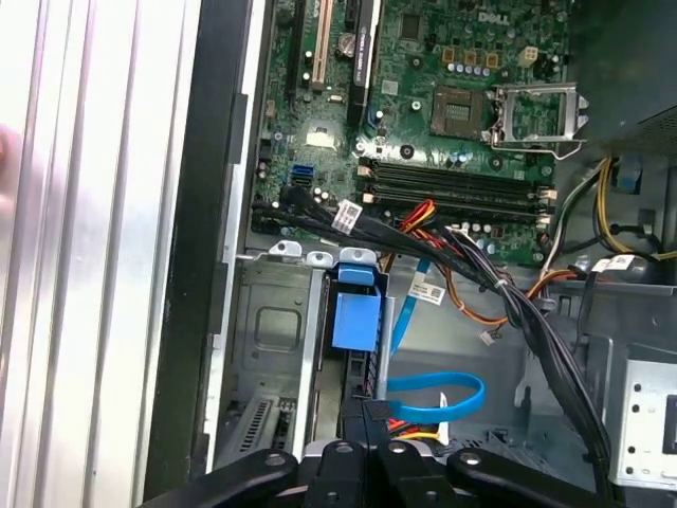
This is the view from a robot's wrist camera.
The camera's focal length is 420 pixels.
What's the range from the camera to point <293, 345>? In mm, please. 352 millimeters.
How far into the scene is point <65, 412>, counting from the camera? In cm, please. 34.9 centimeters.
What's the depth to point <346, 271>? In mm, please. 196 millimeters.
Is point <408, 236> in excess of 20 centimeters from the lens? Yes.
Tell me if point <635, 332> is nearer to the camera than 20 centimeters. No.
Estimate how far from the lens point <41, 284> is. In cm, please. 35.0 centimeters.
